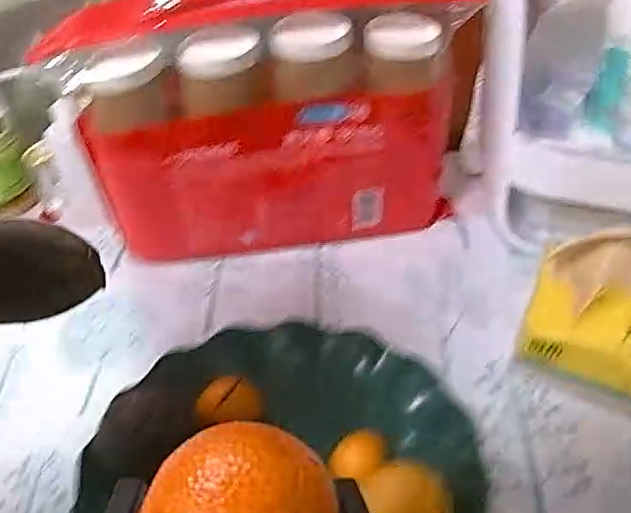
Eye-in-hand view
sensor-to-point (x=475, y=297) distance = 43.7 cm
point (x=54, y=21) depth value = 55.8 cm
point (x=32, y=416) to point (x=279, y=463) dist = 34.4 cm
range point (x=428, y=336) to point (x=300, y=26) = 23.9 cm
